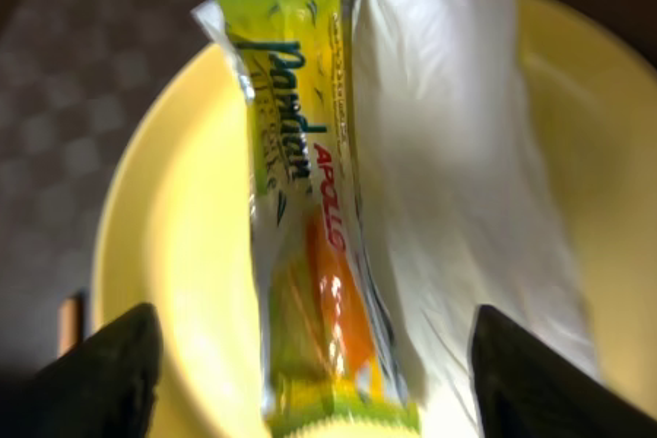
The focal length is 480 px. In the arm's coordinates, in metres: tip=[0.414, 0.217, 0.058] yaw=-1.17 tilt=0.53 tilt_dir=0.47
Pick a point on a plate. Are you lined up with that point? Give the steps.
Plate: at (640, 181)
Where the gripper would land: (315, 306)
Error right in the image ~ 0.102 m
Error up in the image ~ 0.038 m
Image right, in the arm's axes = (cos(yaw), sin(yaw)) = (cos(-1.17), sin(-1.17)) = (0.390, -0.921)
Image up, in the arm's axes = (-sin(yaw), cos(yaw)) = (0.921, 0.390)
Move = error right * image right + error up * image up = 0.102 * (0.390, -0.921) + 0.038 * (0.921, 0.390) = (0.075, -0.079) m
Target = tip + move = (0.414, 0.217) + (0.075, -0.079) = (0.489, 0.138) m
Length of the move = sqrt(0.075**2 + (-0.079)**2) = 0.109 m
Lined up (within 0.02 m)? 0.109 >= 0.02, so no
